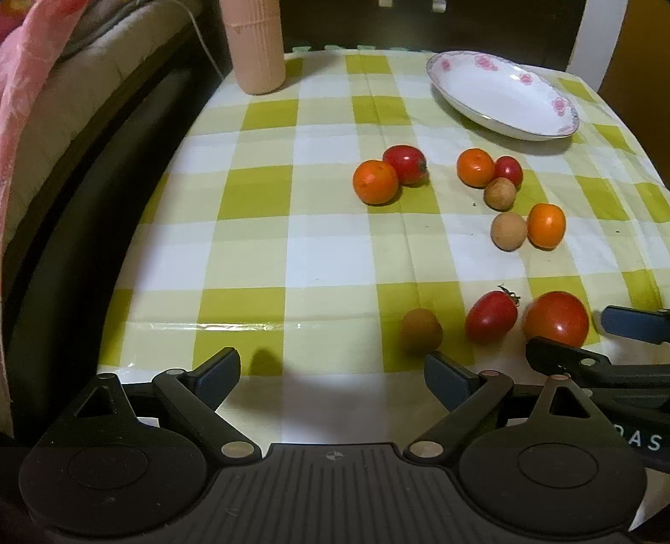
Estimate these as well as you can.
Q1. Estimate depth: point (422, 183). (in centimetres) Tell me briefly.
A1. 23.8 cm.

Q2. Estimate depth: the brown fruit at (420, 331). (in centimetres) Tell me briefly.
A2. 15.9 cm.

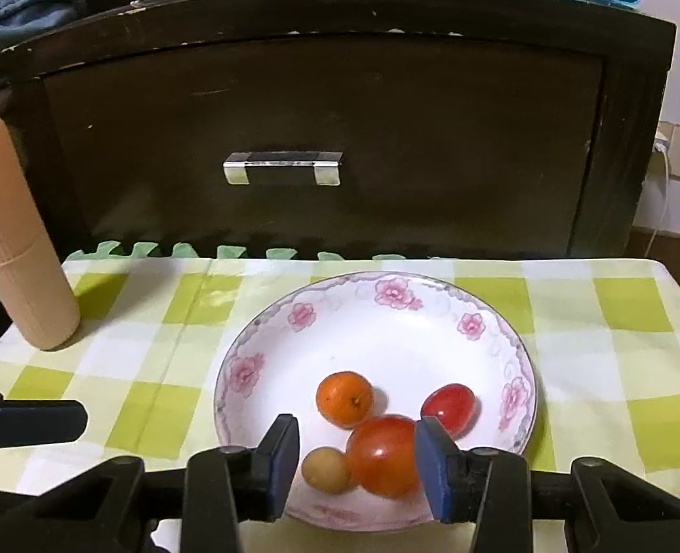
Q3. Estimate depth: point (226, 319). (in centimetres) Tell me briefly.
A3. 35.6 cm.

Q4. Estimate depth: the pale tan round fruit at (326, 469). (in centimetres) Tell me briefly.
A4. 22.9 cm.

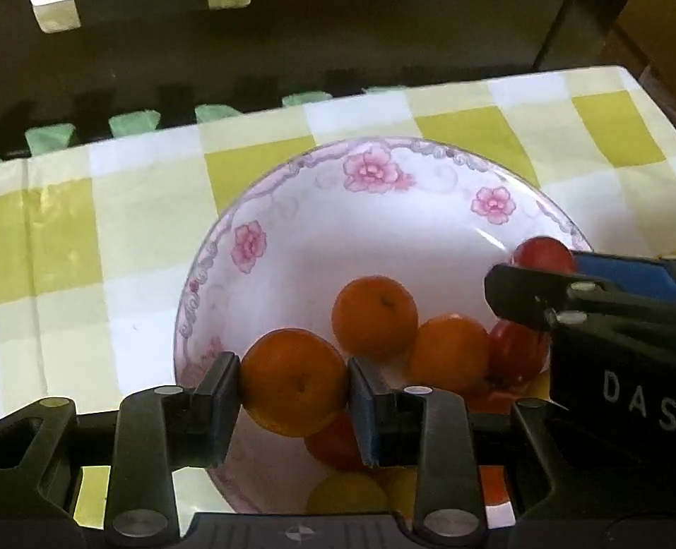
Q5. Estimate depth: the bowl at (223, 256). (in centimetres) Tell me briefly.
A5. 19.4 cm.

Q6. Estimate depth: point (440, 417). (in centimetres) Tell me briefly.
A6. 9.4 cm.

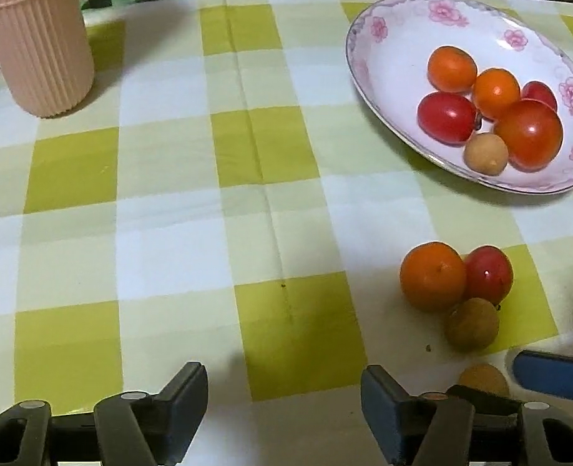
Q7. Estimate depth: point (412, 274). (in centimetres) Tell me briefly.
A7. 20.9 cm.

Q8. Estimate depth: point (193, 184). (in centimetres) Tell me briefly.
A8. 24.3 cm.

